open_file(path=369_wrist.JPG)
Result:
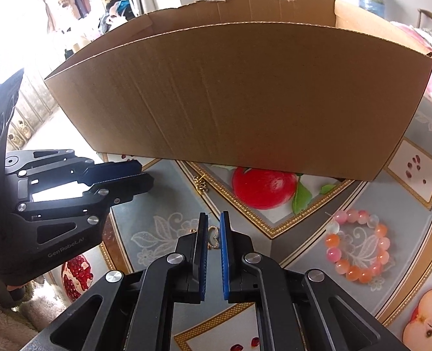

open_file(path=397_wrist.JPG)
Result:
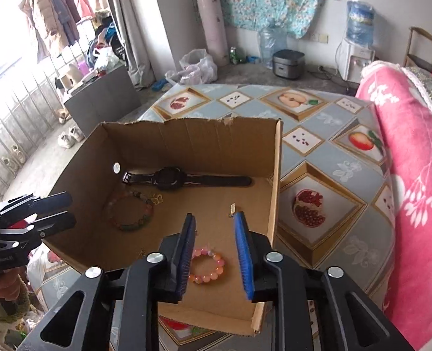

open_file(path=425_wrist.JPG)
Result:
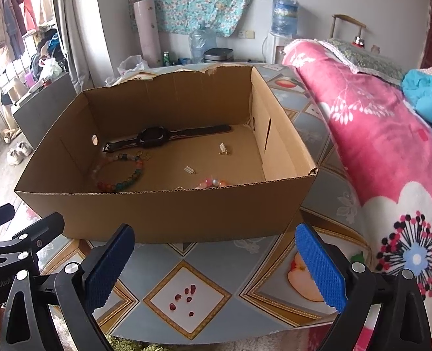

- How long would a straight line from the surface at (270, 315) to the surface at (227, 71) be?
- Roughly 0.323 meters
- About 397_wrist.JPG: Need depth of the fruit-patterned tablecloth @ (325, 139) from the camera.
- Roughly 0.346 meters
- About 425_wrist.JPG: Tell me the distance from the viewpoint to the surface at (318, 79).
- Roughly 0.481 meters
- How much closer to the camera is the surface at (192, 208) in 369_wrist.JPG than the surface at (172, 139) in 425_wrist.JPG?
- 0.185 meters
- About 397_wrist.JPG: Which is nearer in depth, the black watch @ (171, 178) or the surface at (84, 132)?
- The black watch @ (171, 178)
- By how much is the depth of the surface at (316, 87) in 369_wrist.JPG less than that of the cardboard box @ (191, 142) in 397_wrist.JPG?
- 0.215 meters
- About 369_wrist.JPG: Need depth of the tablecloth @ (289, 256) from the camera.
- Roughly 0.115 meters
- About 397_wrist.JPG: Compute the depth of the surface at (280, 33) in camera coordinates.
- Roughly 1.358 meters
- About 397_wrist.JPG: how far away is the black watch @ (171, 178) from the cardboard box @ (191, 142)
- Roughly 0.072 meters
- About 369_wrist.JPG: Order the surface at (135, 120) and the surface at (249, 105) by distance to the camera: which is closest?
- The surface at (249, 105)
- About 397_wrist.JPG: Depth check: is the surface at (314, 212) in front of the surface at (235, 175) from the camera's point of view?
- Yes
